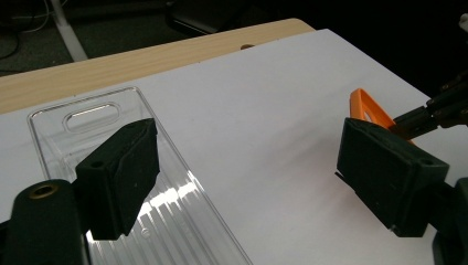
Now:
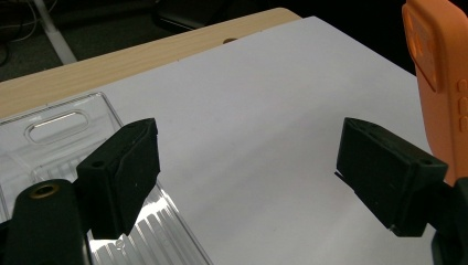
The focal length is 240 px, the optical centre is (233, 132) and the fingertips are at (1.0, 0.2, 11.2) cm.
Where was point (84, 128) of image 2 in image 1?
[114, 120]
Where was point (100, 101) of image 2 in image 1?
[134, 95]
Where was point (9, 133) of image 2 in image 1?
[50, 119]
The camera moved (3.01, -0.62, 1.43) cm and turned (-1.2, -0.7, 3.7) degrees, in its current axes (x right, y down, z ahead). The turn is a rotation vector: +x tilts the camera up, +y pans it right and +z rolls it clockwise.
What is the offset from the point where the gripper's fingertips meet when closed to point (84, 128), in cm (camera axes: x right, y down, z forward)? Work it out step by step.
Same point in image 1: (114, 120)
Lens distortion: small
Without the rotation = (114, 120) rotated by (1.2, 0.7, -3.7) degrees = (117, 123)
Parallax in x = 117 − 84 = 33 px
Pixels from centre = 117 − 233 = -116 px
Depth = (focal length × move right − pixels from centre × move ahead) / parallax = (240 × 3.01 − (-116) × 1.43) / 33 = (722.4 − (-165.88)) / 33 = 888.28 / 33 = 26.9 cm
Right of the camera ≈ -16.9 cm
Down from the camera ≈ -0.5 cm
From the fingertips = (right, down, depth) − fingertips = (-16.9, -0.5, 26.9) − (1.0, 0.2, 11.2) = (-17.9, -0.7, 15.7) cm
Is that point where the fingertips would close? no
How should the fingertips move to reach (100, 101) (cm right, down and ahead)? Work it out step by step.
Same point in image 1: (134, 95)
Lens distortion: small
Without the rotation = (134, 95) rotated by (1.2, 0.7, -3.7) degrees = (135, 96)
Parallax in x = 135 − 100 = 35 px
Pixels from centre = 135 − 233 = -98 px
Depth = (focal length × move right − pixels from centre × move ahead) / parallax = (240 × 3.01 − (-98) × 1.43) / 35 = (722.4 − (-140.14)) / 35 = 862.54 / 35 = 24.6 cm
Right of the camera = (x − centre x) × depth / focal length = (100 − 233) × 24.6 / 240 = -13.6 cm
Down from the camera = (y − centre y) × depth / focal length = (101 − 132) × 24.6 / 240 = -3.2 cm
From the fingertips = (right, down, depth) − fingertips = (-13.6, -3.2, 24.6) − (1.0, 0.2, 11.2) = (-14.6, -3.4, 13.4) cm
Is that point where the fingertips would close? no
